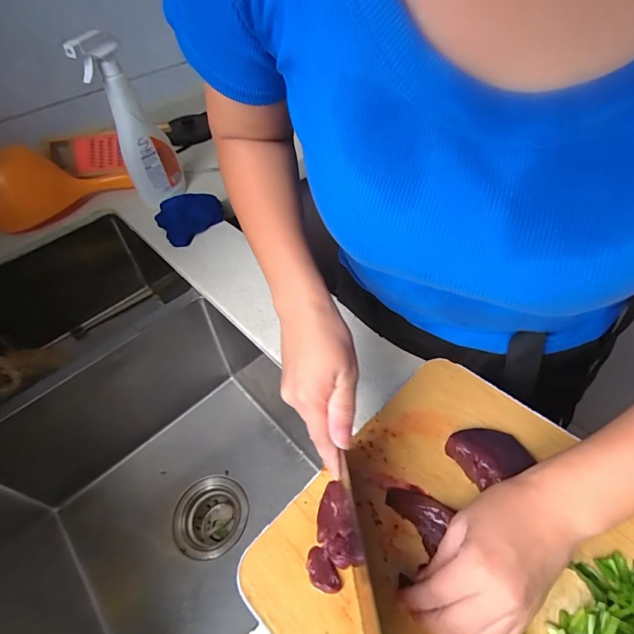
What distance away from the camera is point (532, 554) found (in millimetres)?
247

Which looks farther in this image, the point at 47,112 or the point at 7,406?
the point at 47,112

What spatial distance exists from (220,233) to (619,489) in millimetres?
601

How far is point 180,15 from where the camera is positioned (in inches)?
10.56

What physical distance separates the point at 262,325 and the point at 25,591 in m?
0.504

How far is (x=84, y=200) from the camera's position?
72.3cm

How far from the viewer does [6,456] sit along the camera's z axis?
19.40 inches

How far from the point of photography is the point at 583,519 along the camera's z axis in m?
0.255

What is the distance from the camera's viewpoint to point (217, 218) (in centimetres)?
67.9

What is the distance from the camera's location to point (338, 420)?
0.946ft

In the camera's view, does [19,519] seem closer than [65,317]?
Yes

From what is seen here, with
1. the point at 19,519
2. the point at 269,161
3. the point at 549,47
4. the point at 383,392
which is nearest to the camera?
the point at 549,47

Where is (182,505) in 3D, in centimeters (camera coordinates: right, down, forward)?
(-19.8, 27.9, 57.9)

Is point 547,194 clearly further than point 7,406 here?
No

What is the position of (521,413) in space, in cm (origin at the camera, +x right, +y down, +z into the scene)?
(20.1, 9.5, 38.6)

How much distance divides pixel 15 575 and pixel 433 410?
2.005ft

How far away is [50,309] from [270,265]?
0.764 m

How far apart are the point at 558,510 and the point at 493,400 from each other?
14.9 centimetres

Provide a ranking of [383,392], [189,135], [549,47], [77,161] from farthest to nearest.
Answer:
[189,135] > [77,161] > [383,392] > [549,47]

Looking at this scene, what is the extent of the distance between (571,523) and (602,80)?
255 mm

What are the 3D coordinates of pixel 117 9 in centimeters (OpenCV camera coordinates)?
(-41.7, -64.2, 81.8)

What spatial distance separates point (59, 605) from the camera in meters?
0.582

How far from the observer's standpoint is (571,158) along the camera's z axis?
16.9cm
